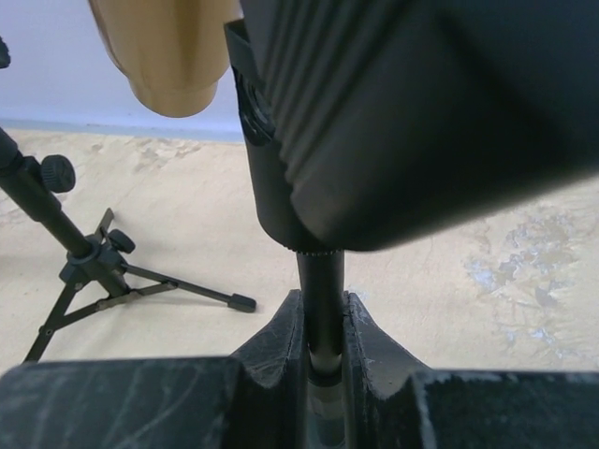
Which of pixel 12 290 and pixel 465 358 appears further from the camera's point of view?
pixel 12 290

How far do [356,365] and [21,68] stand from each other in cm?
58.2

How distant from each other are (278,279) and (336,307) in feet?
0.840

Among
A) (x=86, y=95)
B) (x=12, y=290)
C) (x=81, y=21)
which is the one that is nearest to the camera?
(x=12, y=290)

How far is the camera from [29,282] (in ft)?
1.252

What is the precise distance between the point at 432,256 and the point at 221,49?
0.300 metres

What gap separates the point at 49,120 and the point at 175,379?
24.06 inches

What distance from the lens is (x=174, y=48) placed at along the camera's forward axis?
8.7 centimetres

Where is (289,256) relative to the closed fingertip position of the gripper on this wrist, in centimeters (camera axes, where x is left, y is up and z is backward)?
(1.8, -0.1, -22.0)

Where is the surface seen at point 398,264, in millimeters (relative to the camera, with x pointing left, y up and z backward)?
(-87, -35, -350)

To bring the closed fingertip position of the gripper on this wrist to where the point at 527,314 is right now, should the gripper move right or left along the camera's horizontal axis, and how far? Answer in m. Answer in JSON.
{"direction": "right", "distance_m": 0.171}

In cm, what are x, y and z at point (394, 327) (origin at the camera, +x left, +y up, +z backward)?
(-7.6, -8.2, -31.5)

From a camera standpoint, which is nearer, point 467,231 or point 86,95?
point 467,231

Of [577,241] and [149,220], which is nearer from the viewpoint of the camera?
[577,241]

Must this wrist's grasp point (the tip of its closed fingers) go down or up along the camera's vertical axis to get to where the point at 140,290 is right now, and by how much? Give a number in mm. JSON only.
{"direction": "down", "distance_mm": 26}

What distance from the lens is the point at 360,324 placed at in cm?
10.5

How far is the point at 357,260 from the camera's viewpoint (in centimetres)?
35.7

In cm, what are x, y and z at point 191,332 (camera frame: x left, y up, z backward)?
(8.6, -8.7, -33.3)

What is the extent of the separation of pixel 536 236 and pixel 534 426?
0.379m

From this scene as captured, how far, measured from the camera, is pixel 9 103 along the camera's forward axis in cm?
55.1

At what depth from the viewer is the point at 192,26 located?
8.3 cm

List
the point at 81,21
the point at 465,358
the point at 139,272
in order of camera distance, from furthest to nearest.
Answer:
the point at 81,21 > the point at 139,272 > the point at 465,358

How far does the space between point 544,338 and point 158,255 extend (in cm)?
33.4

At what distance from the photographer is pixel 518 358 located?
0.945ft

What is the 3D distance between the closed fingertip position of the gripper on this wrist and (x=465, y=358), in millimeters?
199

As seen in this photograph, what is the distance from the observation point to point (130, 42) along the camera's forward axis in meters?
0.086

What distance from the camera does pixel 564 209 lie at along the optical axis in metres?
0.367
